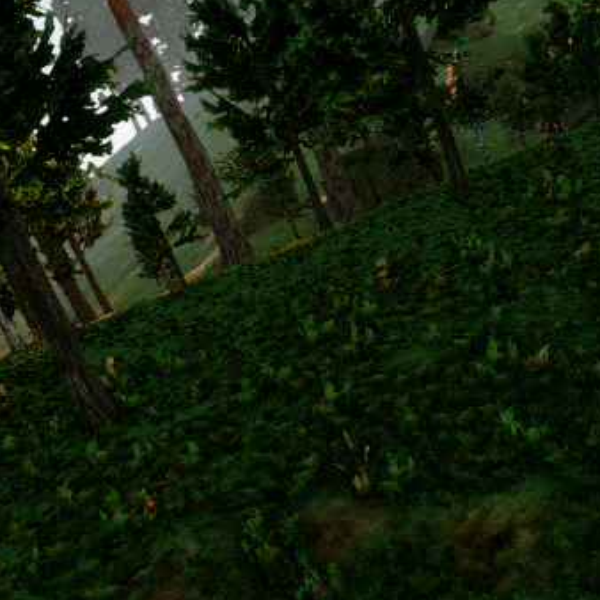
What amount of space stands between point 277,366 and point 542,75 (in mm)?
16158

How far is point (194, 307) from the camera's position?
54.9 ft

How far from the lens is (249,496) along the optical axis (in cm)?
703

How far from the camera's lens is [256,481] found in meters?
7.23

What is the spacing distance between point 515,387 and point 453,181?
911 cm

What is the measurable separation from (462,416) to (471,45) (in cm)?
4120

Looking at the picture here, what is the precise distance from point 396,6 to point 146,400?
10384mm

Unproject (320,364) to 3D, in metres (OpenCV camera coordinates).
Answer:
(0.35, 1.12, 9.36)

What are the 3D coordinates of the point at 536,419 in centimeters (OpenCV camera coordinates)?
(283, 145, 654)

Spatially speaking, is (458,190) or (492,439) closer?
(492,439)

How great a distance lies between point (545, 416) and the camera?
20.9 ft

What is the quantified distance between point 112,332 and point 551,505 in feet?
44.8

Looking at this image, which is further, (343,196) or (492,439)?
(343,196)

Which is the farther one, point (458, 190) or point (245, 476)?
point (458, 190)

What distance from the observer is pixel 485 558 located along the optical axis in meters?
4.62

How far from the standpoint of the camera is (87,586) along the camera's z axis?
6.67 meters

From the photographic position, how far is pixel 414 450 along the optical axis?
6918 mm

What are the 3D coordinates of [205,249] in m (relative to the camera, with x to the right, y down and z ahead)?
(-8.11, -4.09, 50.10)

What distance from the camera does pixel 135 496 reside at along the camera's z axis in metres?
7.65

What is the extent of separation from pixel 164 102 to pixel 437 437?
92.1 feet

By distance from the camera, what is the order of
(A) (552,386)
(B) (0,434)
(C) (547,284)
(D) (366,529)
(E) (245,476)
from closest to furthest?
1. (D) (366,529)
2. (A) (552,386)
3. (E) (245,476)
4. (C) (547,284)
5. (B) (0,434)

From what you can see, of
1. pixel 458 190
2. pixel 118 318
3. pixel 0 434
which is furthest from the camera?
pixel 118 318

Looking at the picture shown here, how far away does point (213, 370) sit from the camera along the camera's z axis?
38.9 ft
